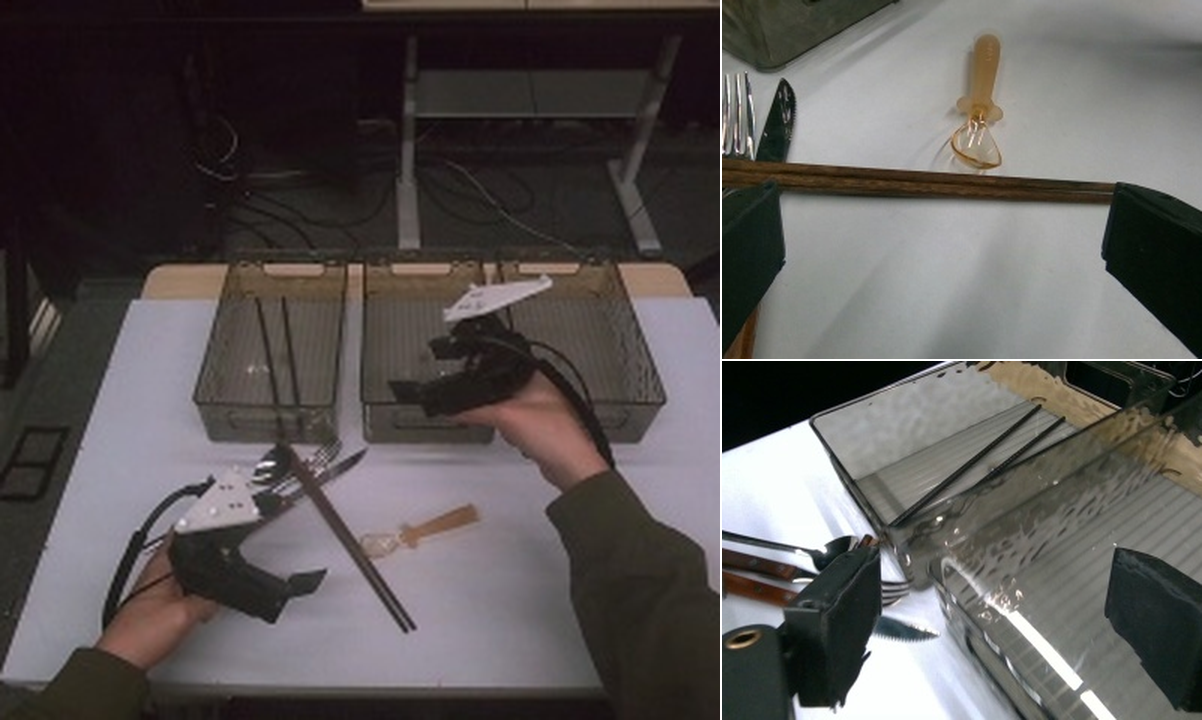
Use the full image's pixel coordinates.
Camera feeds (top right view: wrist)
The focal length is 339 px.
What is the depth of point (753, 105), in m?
0.19
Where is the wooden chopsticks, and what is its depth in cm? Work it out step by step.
Location: (894, 179)
Edges: (892, 196), (894, 170)
Size in pixels = sqrt((894 - 892)^2 + (196 - 170)^2) = 26 px
Actual size ≈ 1.2 cm
Depth = focal length * actual size / size in pixels = 339 * 1.2 / 26 = 15.6 cm
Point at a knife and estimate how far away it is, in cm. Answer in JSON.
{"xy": [777, 126], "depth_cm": 17.6}
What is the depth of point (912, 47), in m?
0.24
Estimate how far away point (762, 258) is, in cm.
7.7
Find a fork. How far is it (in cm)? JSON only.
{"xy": [730, 115], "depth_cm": 17.7}
